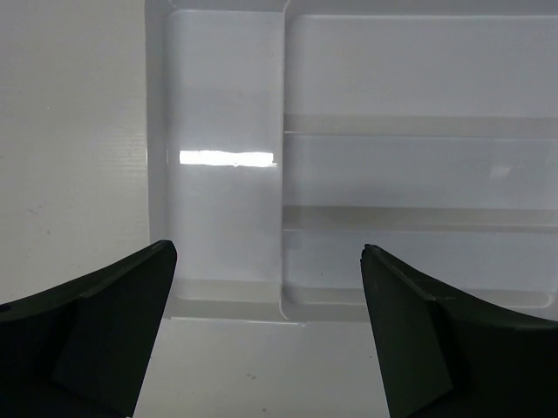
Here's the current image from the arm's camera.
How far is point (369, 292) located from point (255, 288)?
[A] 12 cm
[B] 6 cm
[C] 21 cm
C
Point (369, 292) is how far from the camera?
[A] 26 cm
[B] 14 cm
B
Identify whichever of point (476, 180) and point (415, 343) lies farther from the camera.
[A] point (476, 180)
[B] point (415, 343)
A
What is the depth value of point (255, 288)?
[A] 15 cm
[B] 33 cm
B
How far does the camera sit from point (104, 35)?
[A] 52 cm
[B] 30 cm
B
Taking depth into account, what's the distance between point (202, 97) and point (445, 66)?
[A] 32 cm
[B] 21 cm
B
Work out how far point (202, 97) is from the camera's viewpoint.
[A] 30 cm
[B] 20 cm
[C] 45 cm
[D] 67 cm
A
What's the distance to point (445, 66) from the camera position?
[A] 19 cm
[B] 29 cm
B
